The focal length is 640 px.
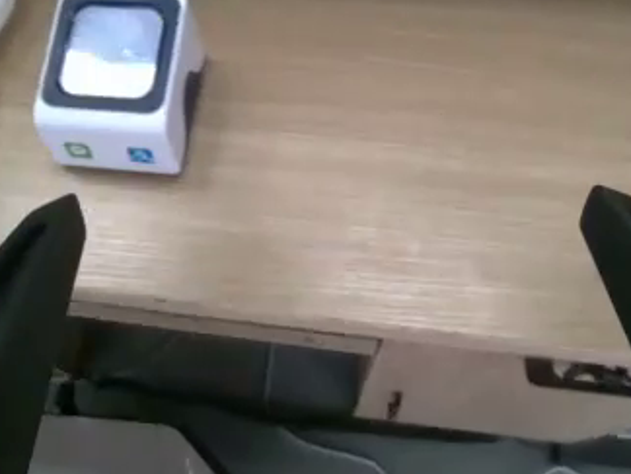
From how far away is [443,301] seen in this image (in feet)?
1.369

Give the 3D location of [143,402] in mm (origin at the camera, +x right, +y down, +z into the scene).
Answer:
(-299, 286, 1083)

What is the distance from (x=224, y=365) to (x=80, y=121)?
28.99 inches

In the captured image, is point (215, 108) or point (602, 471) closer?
point (215, 108)

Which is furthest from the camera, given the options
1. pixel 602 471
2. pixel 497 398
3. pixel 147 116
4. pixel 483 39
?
pixel 602 471

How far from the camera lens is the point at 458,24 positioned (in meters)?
0.505

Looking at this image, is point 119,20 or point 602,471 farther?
point 602,471

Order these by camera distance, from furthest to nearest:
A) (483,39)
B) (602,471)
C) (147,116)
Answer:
1. (602,471)
2. (483,39)
3. (147,116)

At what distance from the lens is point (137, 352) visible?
109.1 cm

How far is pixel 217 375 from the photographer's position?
107.5cm

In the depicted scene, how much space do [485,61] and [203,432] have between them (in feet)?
2.666

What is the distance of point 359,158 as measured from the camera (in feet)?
1.498

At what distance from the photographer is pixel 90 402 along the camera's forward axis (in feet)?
3.524

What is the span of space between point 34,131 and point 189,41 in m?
0.134

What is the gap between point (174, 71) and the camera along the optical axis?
0.420m

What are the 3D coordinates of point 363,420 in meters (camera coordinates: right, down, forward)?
(0.078, 0.305, 1.064)

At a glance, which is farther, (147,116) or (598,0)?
(598,0)

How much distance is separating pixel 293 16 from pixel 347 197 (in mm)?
166

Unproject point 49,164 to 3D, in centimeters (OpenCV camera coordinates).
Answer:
(-19.3, -5.2, 45.1)

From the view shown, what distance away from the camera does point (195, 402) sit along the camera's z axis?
1.064 meters

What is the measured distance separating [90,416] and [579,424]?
76.1cm

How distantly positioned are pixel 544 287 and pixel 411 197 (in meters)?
0.104

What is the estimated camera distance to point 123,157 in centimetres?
43.3
